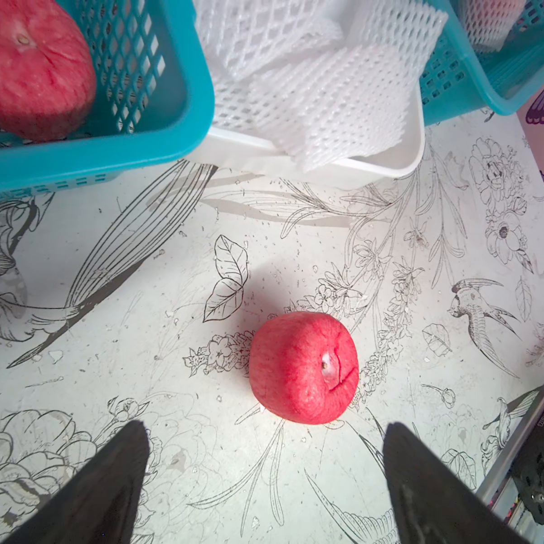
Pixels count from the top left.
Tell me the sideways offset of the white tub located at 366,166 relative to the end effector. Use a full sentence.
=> Relative to the jaws, the side-to-side position of the white tub located at 366,166 is 7.7 cm to the right.
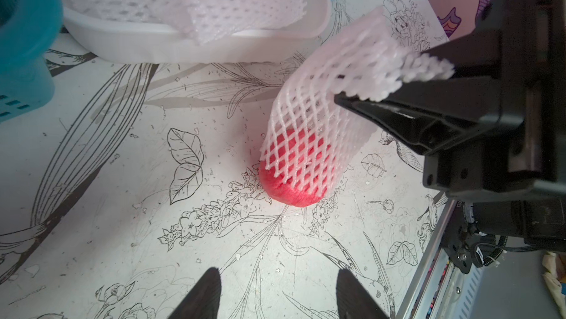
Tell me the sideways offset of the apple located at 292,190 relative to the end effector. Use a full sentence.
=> Relative to the jaws, the side-to-side position of the apple located at 292,190 is 1.0 cm to the right.
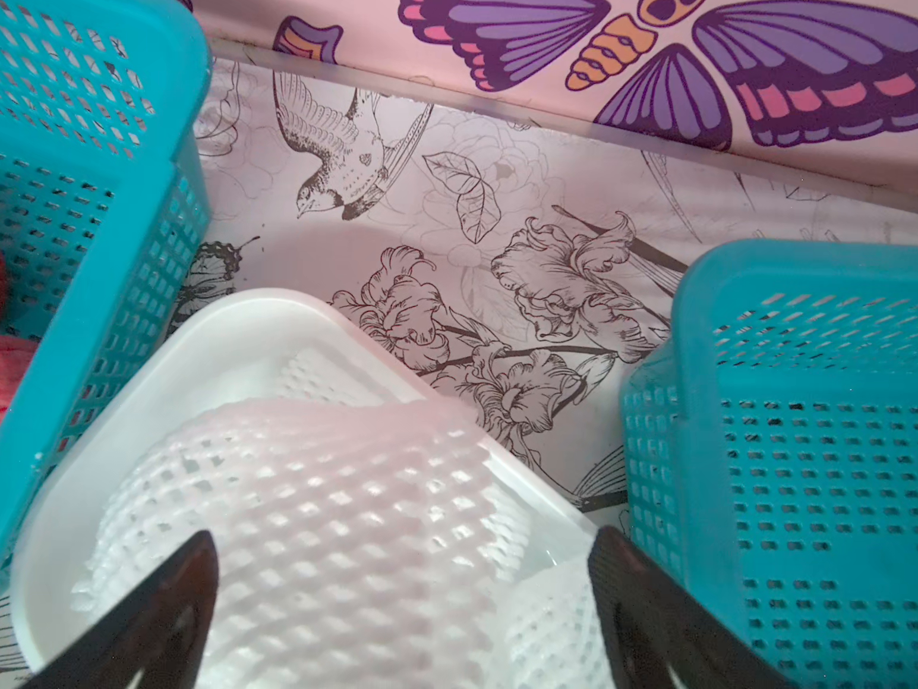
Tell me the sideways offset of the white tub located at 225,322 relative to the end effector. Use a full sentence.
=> Relative to the jaws, the side-to-side position of the white tub located at 225,322 is 8.0 cm to the left.
